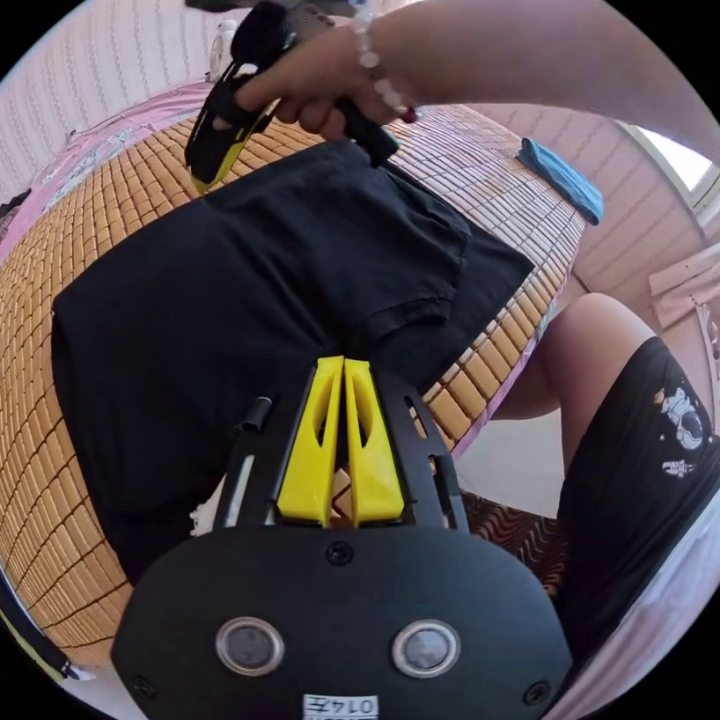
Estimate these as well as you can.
- Need the closer of pixel <146, 451> and pixel <473, 363> to the camera.
- pixel <146, 451>
- Compared with pixel <442, 363>, is pixel <447, 251> farther from the camera? (Y/N)
- Y
- Pixel <379, 197> closer than pixel <298, 265>? (Y/N)
- N
- Between pixel <379, 197> and pixel <447, 251>, what's the distance? Give it in centimeters. Roughly is fine. Say it as you would aloud.
- ten centimetres
- From where this photo was taken, how far away is pixel <407, 498>? Give it in centimeters. Roughly is fine. Say it as you would aloud.
- six centimetres
- how far between pixel <146, 451> and pixel <442, 363>
Give it in centimeters. Roughly is fine. Say it as you would aloud.
- twenty-four centimetres
